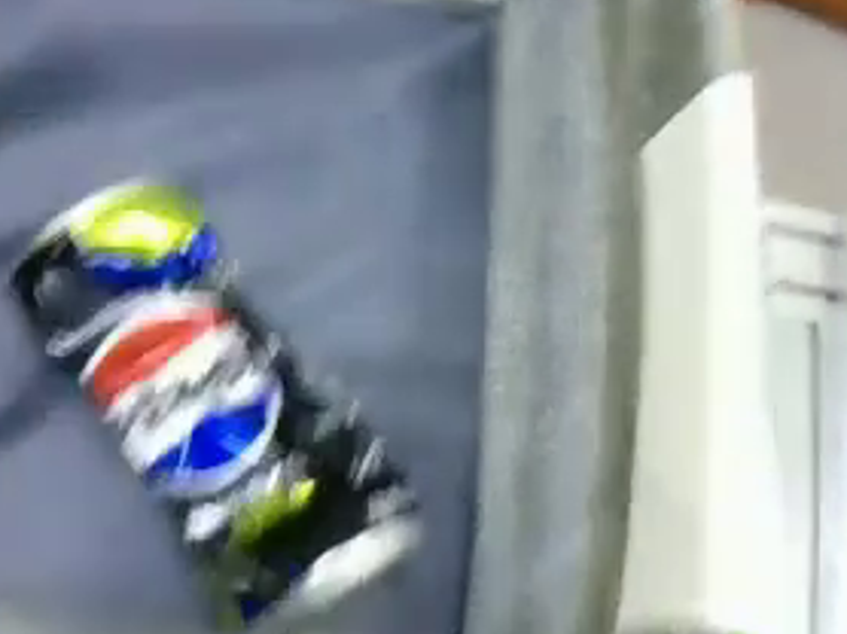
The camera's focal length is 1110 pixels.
**Is the dark blue can more than 3 inches wide, edge to edge?**
nope

**longest dimension the dark blue can
(in inches)**
4.3

**At what distance from the camera does the dark blue can appear? (in inches)**
9.8

